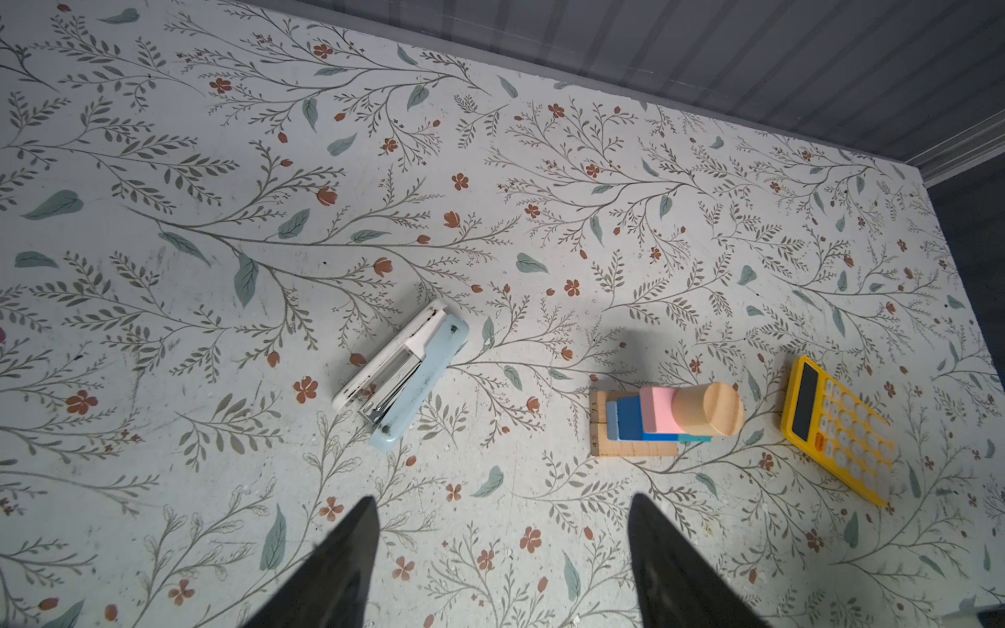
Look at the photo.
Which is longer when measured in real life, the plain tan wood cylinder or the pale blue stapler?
The pale blue stapler.
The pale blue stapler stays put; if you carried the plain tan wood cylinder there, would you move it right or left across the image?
Left.
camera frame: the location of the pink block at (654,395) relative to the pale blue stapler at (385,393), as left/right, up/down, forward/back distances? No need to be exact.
Right 185 mm, down 1 mm and back 2 mm.
